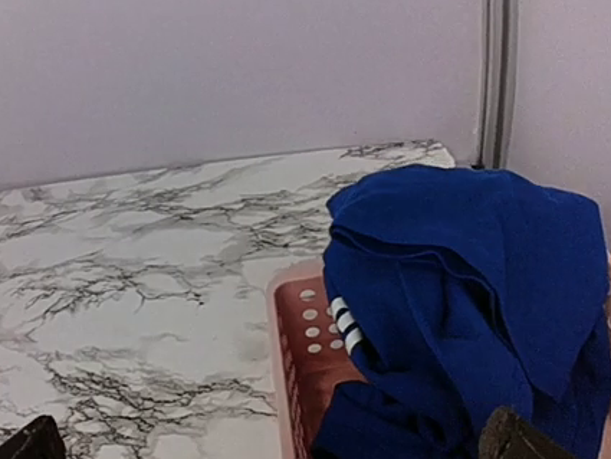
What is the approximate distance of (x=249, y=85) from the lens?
0.51m

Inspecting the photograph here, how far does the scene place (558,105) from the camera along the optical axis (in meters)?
0.40

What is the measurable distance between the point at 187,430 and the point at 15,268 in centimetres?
27.8

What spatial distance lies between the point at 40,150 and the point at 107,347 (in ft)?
1.06

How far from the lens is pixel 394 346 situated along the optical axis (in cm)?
21.1

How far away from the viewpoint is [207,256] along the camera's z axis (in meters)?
0.43

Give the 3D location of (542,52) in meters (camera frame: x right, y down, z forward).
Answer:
(0.228, -0.163, 0.409)

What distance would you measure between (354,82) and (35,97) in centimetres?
37.1

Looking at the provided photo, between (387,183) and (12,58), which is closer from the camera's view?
(387,183)

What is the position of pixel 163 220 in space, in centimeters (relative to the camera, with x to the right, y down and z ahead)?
(-14.3, -0.8, 47.9)

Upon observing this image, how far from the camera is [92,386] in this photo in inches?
12.72

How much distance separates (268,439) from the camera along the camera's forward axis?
285 mm

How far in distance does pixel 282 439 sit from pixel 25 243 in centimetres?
40.5

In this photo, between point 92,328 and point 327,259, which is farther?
point 92,328

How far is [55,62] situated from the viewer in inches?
18.77

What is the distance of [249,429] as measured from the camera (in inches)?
11.48

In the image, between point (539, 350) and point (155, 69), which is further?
point (155, 69)
